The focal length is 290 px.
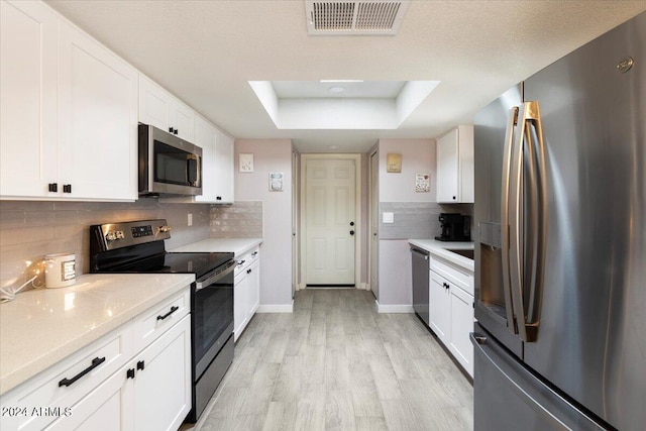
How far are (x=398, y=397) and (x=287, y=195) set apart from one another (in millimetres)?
2440

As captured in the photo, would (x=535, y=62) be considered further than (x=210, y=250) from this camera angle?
No

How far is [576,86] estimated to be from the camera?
0.83 metres

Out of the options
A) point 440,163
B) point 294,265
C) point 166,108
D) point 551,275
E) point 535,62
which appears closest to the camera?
point 551,275

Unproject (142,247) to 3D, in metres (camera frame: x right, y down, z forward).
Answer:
(-1.32, 0.24, 2.16)

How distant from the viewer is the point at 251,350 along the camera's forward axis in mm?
2729

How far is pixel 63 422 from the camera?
0.91 metres

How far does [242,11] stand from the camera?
127cm

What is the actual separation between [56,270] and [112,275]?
0.98 feet

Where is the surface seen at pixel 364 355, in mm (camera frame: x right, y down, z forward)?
(376, 1258, 2645)

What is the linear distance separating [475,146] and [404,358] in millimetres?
2007

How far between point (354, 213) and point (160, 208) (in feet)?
9.35

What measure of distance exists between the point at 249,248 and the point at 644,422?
2.86 m

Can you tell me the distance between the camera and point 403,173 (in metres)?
3.72

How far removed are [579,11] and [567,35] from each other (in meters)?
0.20

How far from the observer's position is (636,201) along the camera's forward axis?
0.69 metres

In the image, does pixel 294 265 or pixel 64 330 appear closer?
pixel 64 330

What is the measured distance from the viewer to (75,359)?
95 centimetres

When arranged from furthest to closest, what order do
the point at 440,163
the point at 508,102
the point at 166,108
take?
1. the point at 440,163
2. the point at 166,108
3. the point at 508,102

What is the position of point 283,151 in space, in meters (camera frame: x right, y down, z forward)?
(-0.50, -0.80, 3.69)

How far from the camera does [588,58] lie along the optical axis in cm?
80

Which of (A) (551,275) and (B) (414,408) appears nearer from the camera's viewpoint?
(A) (551,275)

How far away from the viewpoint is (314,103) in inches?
126
